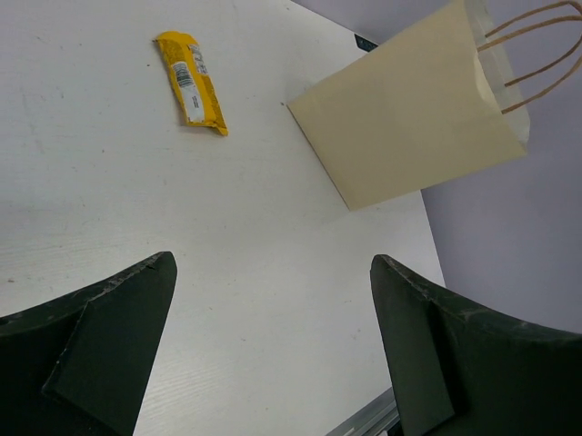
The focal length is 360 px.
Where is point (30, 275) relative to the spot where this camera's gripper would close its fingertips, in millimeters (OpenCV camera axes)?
(-209, 29, 149)

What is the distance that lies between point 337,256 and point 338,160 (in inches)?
6.04

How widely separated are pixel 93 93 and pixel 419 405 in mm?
404

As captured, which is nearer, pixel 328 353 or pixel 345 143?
pixel 328 353

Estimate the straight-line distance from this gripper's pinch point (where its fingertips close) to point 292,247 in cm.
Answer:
35.8

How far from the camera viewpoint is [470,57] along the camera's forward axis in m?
0.387

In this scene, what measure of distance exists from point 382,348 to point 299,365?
0.188m

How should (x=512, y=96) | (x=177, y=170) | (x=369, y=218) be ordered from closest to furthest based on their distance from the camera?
1. (x=177, y=170)
2. (x=512, y=96)
3. (x=369, y=218)

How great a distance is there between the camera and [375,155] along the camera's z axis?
1.728 feet

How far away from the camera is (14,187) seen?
30.4 cm

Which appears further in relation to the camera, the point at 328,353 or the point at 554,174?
the point at 554,174

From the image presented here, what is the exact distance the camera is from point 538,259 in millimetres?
720

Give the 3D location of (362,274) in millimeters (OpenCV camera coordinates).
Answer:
(131, 89, 598)

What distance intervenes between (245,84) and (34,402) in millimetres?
506

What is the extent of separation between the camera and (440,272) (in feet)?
2.609

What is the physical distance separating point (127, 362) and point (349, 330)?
0.481m

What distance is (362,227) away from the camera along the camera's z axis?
62.8 cm

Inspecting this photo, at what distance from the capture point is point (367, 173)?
0.553m

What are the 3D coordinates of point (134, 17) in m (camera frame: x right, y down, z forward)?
(-0.178, -0.243, 0.420)

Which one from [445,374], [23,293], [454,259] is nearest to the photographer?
[445,374]

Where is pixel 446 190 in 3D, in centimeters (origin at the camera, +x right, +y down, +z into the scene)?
(38.0, -7.3, 83.4)

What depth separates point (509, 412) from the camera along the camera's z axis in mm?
61

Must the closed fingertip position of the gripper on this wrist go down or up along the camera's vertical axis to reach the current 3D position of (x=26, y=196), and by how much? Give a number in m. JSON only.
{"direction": "up", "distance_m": 0.039}

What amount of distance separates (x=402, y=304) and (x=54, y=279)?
0.311 m

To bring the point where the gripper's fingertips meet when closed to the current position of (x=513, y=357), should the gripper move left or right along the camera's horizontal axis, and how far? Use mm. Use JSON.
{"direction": "right", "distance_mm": 42}

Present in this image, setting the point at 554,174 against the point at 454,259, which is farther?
the point at 454,259

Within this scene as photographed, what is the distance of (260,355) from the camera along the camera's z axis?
43.1cm
